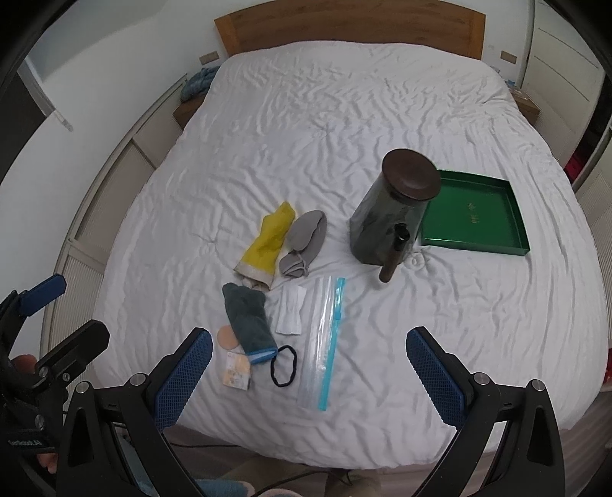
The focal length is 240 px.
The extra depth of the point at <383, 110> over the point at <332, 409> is 32 centimetres.
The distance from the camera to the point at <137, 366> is 43 centimetres.
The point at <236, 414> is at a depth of 36 centimetres.
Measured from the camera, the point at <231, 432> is 34 centimetres away.
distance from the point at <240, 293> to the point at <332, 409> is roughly 26 centimetres
